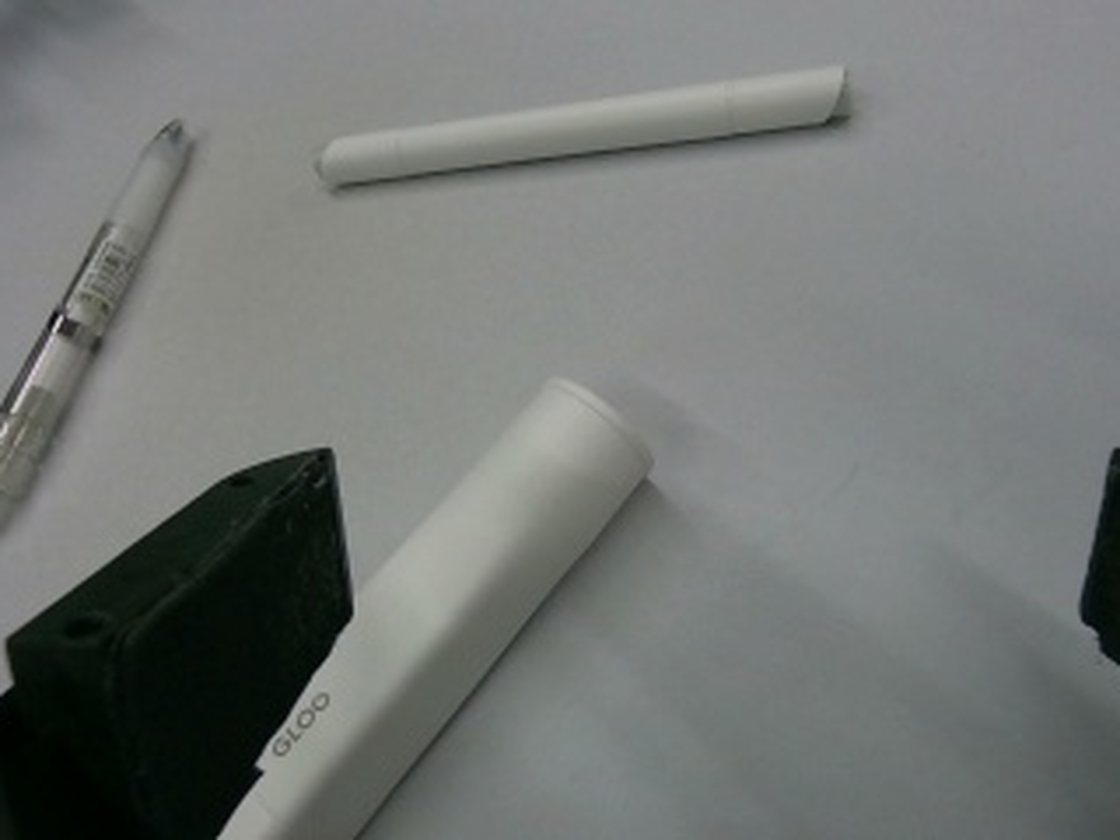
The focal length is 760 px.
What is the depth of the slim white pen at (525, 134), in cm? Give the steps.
Physical size: about 13.9 cm
Opposite edges: (321, 161), (842, 94)
Size in pixels = sqrt((842 - 321)^2 + (161 - 94)^2) = 525 px
Depth = focal length * physical size / size in pixels = 760 * 13.9 / 525 = 20.1 cm
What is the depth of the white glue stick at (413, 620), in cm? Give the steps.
Physical size: about 2.3 cm
Opposite edges: (370, 585), (484, 677)
Size in pixels = sqrt((484 - 370)^2 + (677 - 585)^2) = 146 px
Depth = focal length * physical size / size in pixels = 760 * 2.3 / 146 = 12.0 cm
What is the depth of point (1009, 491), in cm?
12.6
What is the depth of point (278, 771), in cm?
10.8
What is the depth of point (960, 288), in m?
0.150
